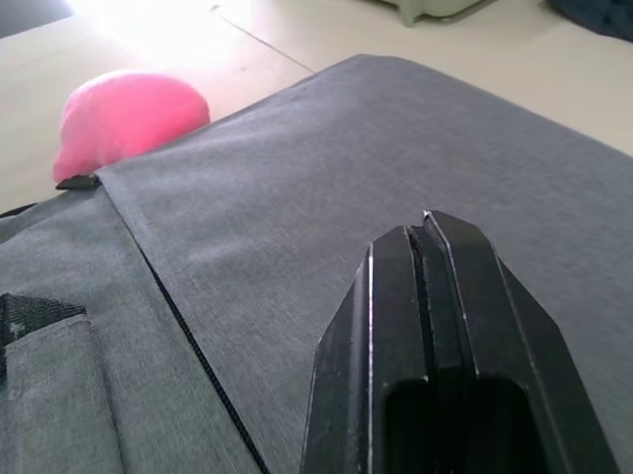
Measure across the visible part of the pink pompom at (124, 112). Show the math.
Physical size ≈ 8.8 cm
Opposite edges: (61, 137), (192, 87)
Apparent size = √((192 − 61)² + (137 − 87)²) = 140 px
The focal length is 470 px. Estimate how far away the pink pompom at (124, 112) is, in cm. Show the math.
Distance = focal length × physical size ÷ apparent size = 470 × 8.8 ÷ 140 = 29.5 cm
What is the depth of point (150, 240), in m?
0.19
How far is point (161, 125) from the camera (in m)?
0.29
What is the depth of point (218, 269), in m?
0.17
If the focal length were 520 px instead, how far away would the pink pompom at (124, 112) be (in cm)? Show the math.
Distance = focal length × physical size ÷ apparent size = 520 × 8.8 ÷ 140 = 32.7 cm
